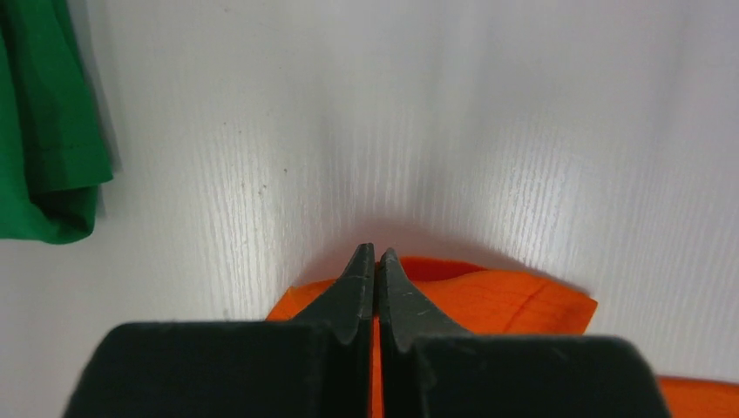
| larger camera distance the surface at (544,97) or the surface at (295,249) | The surface at (295,249) |
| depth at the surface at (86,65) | 17.7 cm |
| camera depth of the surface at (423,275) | 19.2 cm |
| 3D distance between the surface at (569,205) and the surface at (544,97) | 5.4 cm |
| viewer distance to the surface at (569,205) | 18.3 cm |
